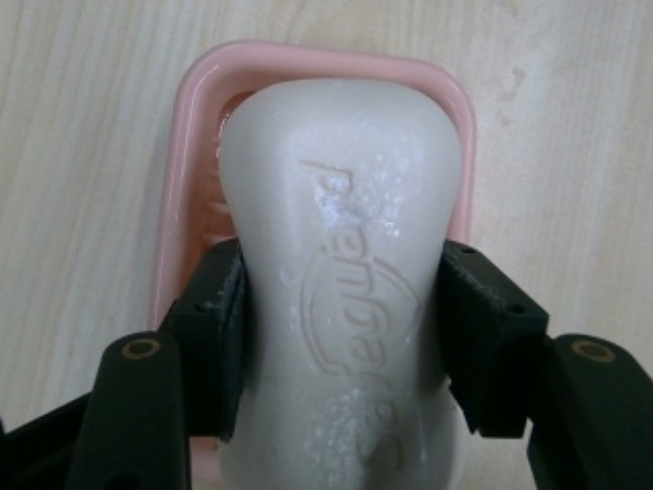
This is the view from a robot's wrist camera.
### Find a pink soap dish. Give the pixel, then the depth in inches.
column 184, row 172, 4.7 in

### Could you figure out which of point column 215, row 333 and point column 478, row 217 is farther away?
point column 478, row 217

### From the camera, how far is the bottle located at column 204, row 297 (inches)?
no bottle in this image

